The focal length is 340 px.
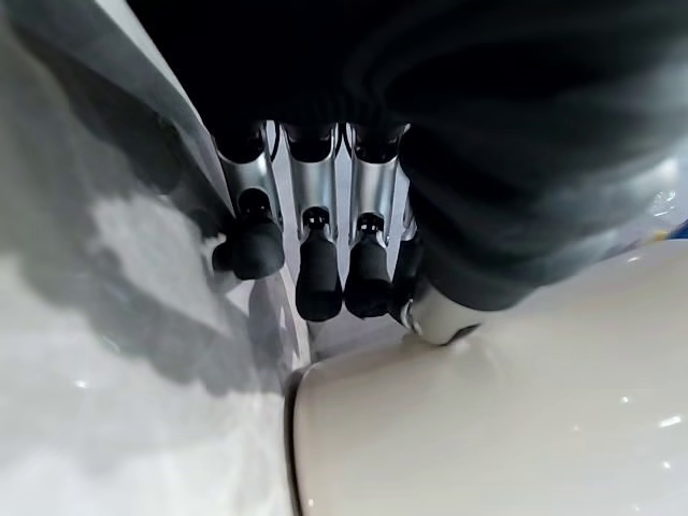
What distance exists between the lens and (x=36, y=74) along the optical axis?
59mm

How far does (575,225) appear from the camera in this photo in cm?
6.1

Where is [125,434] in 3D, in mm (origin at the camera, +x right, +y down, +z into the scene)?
(-41, 28, 61)

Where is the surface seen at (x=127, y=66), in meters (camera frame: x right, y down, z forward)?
(-0.063, -0.060, 0.095)

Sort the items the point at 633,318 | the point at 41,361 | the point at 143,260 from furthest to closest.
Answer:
the point at 633,318
the point at 143,260
the point at 41,361

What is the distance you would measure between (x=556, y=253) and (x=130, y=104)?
11.0 cm

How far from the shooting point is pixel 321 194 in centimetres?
13.7

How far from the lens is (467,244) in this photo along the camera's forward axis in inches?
2.94

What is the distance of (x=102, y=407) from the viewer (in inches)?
2.28

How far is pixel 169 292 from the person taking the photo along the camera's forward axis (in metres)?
0.085

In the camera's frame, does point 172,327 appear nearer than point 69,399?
No

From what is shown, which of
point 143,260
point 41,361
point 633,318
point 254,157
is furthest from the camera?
point 633,318

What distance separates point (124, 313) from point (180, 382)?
0.023 m

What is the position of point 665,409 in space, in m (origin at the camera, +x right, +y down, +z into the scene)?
(0.126, 0.053, 0.136)

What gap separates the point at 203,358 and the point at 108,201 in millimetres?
46

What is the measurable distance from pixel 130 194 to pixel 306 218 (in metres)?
0.075

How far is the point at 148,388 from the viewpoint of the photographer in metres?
0.070

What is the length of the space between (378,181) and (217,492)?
0.108 m

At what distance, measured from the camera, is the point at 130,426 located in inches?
2.49

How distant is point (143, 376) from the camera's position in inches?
2.74

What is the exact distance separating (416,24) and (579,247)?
5.1cm

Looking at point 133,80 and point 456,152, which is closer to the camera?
point 456,152

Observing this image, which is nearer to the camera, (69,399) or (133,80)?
(69,399)
